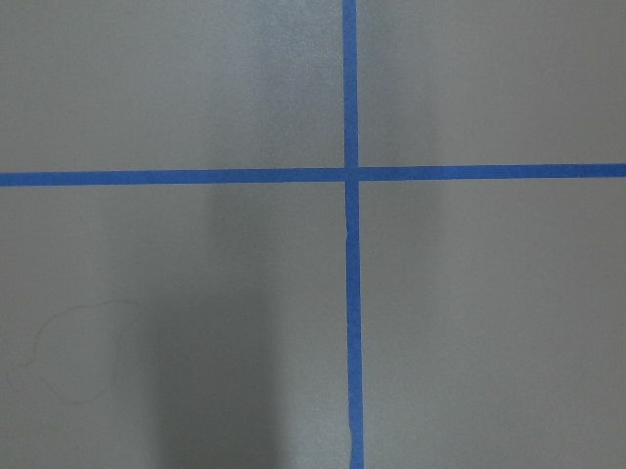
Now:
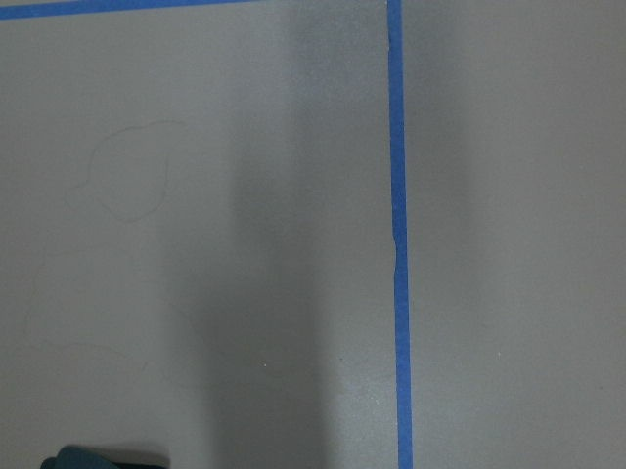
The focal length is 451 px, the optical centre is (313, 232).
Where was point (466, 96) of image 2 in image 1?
[420, 285]
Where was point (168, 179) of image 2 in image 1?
[119, 360]
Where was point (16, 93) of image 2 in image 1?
out of view
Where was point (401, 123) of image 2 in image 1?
[357, 309]
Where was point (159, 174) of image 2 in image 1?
[110, 354]
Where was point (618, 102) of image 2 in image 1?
[562, 295]
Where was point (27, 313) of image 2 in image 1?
out of view
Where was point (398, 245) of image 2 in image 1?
[354, 433]
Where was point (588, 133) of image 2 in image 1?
[535, 324]
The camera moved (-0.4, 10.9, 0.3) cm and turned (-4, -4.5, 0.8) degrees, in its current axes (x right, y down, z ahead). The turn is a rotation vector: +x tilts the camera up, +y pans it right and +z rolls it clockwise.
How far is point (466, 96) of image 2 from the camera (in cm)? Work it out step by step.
Match in image 1: (420, 285)
Lens distortion: small
With the camera's turn undone = (420, 285) rotated by (4, 4.5, -0.8) degrees = (458, 252)
Disparity in y = 252 - 96 = 156 px
Pixels from centre = 252 - 232 = 20 px
Depth = (focal length × move down - pixels from centre × move ahead) / disparity = (451 × 10.9 - 20 × 0.3) / 156 = (4915.9 - 6) / 156 = 4909.9 / 156 = 31.5 cm
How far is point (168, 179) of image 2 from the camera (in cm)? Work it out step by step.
Match in image 1: (119, 360)
Lens distortion: small
With the camera's turn undone = (119, 360) rotated by (4, 4.5, -0.8) degrees = (164, 326)
Disparity in y = 326 - 179 = 147 px
Pixels from centre = 326 - 232 = 94 px
Depth = (focal length × move down - pixels from centre × move ahead) / disparity = (451 × 10.9 - 94 × 0.3) / 147 = (4915.9 - 28.2) / 147 = 4887.7 / 147 = 33.2 cm
